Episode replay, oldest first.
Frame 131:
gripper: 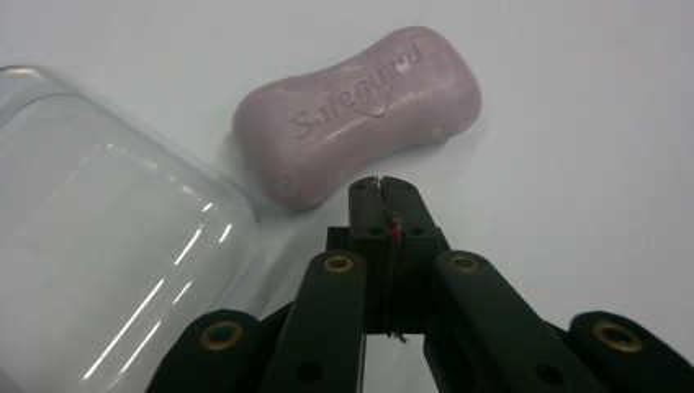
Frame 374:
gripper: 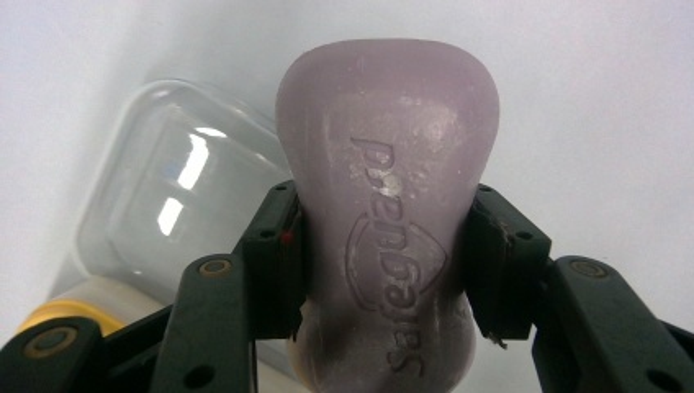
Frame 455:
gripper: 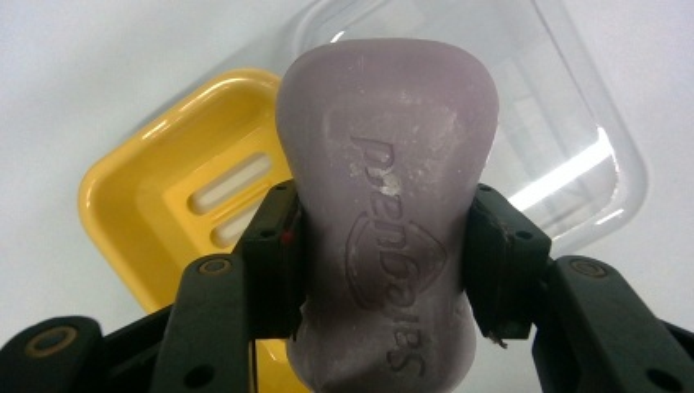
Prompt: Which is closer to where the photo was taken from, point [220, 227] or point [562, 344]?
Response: Point [562, 344].

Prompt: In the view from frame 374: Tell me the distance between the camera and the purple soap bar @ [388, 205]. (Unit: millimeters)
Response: 69 millimetres.

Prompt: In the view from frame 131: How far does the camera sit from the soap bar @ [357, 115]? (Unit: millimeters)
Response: 124 millimetres.

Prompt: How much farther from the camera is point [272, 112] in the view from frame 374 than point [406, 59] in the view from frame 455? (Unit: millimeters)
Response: 78 millimetres.

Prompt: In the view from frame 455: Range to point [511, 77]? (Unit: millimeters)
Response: 142 millimetres.

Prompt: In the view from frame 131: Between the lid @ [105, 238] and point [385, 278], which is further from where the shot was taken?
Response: The lid @ [105, 238].

